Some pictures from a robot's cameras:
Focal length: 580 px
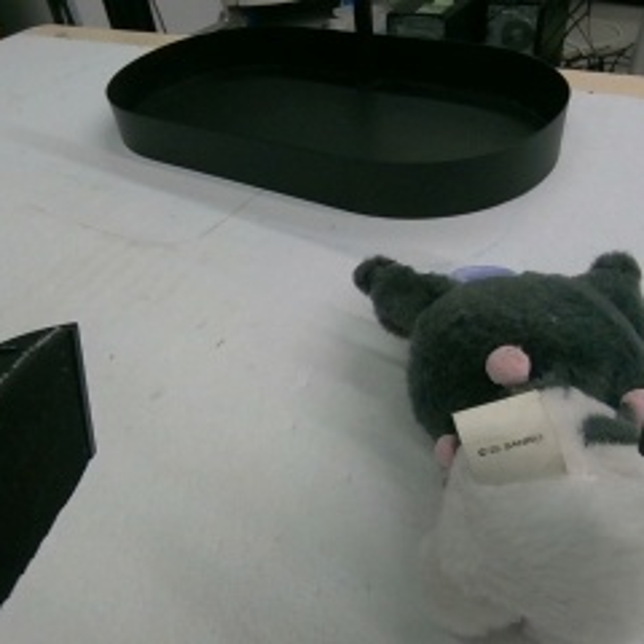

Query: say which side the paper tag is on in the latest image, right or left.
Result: right
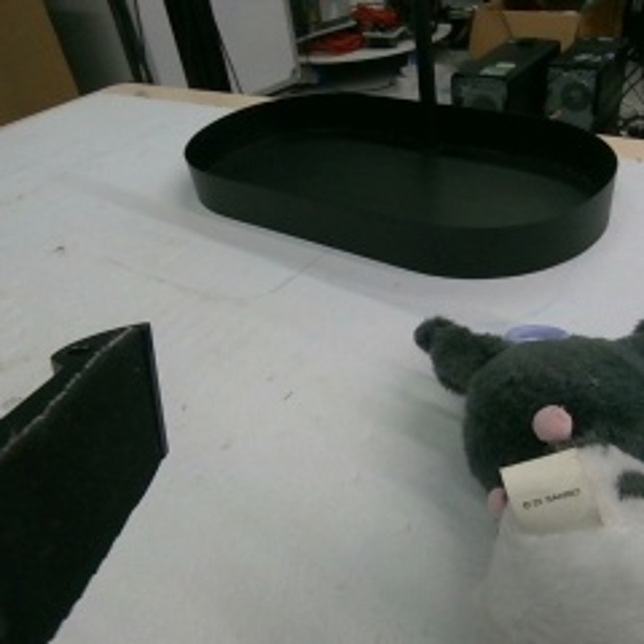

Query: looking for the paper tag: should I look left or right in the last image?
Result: right
